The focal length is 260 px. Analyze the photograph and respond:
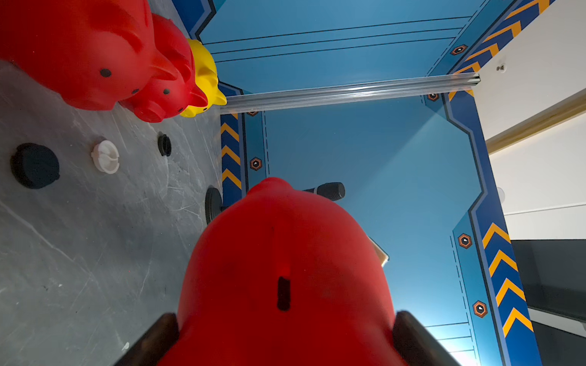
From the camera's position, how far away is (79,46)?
173mm

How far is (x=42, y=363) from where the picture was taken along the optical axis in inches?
7.99

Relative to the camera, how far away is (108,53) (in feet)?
0.606

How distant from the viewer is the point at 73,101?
19.9 centimetres

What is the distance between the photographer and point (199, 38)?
0.663 metres

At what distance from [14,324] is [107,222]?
0.390 ft

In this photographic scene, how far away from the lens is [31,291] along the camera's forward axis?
0.654ft

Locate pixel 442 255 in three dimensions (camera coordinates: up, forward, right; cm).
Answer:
(-22.3, 85.0, 48.8)

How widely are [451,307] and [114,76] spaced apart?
3.264 feet

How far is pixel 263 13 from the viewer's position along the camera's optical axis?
0.616m

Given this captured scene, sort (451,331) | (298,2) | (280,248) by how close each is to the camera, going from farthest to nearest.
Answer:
(451,331), (298,2), (280,248)

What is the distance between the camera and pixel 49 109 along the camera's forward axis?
226 millimetres

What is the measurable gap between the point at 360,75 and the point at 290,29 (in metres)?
0.330

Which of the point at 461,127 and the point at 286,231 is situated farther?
the point at 461,127

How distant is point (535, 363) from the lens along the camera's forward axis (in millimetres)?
789

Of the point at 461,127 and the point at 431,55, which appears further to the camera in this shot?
the point at 461,127

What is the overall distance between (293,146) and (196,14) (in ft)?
1.552

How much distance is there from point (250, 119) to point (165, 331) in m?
0.920

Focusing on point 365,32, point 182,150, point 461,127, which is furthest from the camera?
point 461,127

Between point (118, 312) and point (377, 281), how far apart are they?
326 millimetres

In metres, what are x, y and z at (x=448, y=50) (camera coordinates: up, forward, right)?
(0.392, 0.815, 0.489)

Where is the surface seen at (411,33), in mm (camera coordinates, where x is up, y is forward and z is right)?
(397, 732, 333)

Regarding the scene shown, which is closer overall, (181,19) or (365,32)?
(181,19)
